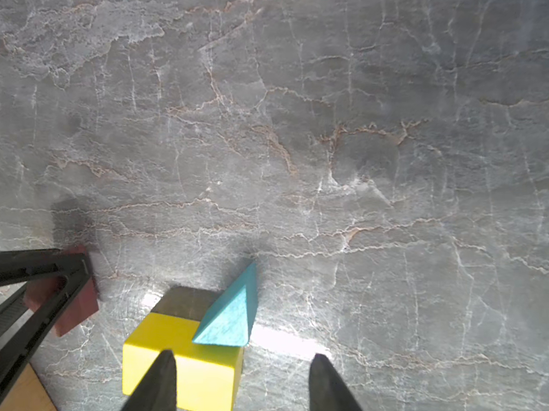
Question: Which side would I find the yellow brick at (209, 365) on relative to my fingers, left or right?
Answer: left

Question: What is the depth gap between the gripper fingertips and the yellow brick at (209, 365), along the approach direction only? In centimeters, please. Leave out the unit.
Answer: 3.9

